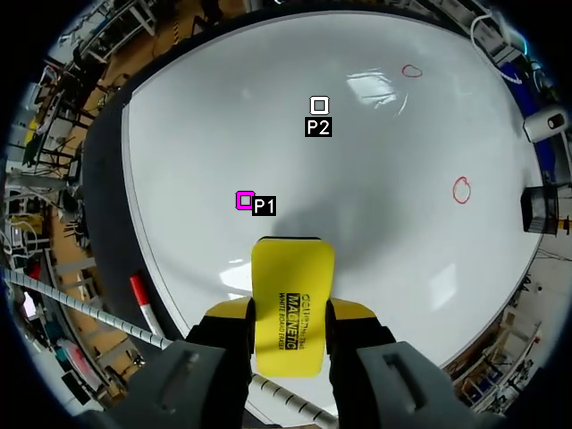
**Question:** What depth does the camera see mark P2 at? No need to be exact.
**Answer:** 15 centimetres

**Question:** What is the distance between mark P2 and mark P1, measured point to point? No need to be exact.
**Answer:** 11 centimetres

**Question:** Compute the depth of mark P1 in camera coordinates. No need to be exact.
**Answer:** 16 centimetres

